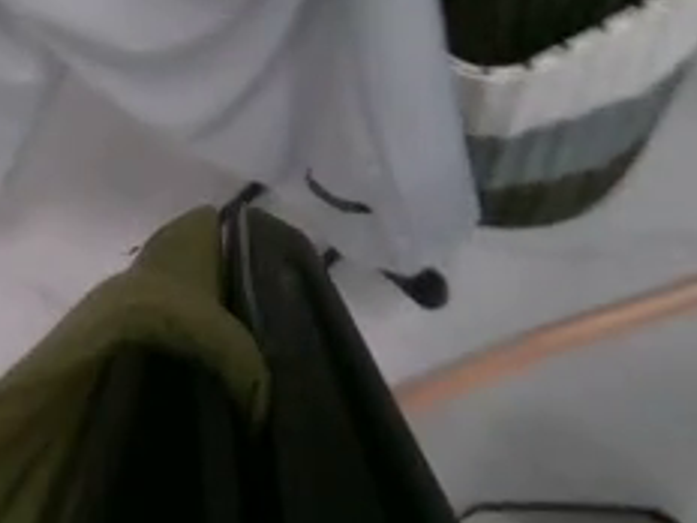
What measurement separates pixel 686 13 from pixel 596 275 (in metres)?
0.425

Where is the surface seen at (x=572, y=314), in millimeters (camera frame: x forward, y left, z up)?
(1230, -255, -62)

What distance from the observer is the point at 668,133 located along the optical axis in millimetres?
1350

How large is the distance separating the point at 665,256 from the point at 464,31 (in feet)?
1.227

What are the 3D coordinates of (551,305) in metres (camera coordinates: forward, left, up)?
(1.240, -0.233, -0.052)

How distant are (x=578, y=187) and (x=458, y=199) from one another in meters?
0.365

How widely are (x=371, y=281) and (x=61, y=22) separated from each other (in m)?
0.632

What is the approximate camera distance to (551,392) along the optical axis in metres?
1.193

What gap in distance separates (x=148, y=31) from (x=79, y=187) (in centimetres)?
65.6

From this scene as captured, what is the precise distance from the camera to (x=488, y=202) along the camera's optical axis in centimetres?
117.2

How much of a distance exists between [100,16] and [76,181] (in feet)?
2.183

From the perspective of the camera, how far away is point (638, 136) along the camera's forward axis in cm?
112.8

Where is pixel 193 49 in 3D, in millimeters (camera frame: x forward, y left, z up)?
(709, 113, 156)

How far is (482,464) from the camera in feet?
3.777

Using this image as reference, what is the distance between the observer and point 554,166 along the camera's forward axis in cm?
110.6

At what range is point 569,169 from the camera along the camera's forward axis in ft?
3.677

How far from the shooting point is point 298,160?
0.878 metres

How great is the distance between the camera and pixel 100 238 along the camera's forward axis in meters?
1.271
